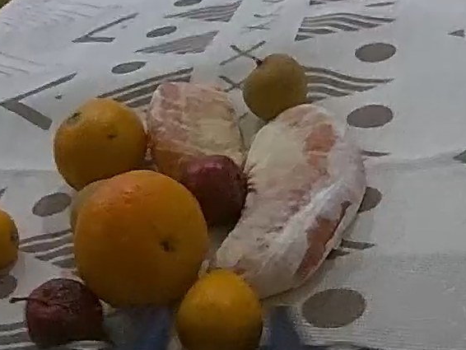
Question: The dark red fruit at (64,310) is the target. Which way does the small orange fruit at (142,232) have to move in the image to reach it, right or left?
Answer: Left.

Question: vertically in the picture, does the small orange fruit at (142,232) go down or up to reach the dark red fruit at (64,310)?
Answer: Down.

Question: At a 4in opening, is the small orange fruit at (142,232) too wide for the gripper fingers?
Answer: No.

